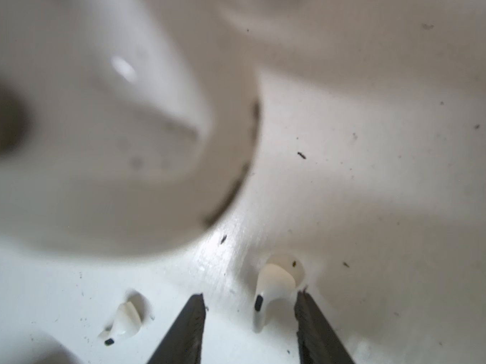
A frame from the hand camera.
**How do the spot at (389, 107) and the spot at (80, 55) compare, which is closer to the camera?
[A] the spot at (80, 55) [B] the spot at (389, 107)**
B

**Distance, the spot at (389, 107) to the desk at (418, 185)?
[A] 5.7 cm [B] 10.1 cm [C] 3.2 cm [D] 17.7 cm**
C

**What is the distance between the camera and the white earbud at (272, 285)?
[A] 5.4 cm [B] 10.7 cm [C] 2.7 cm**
B

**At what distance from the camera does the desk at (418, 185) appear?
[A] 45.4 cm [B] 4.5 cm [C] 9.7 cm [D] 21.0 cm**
C

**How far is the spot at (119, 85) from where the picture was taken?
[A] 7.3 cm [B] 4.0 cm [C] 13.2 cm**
C

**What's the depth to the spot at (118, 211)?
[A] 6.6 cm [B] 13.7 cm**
B

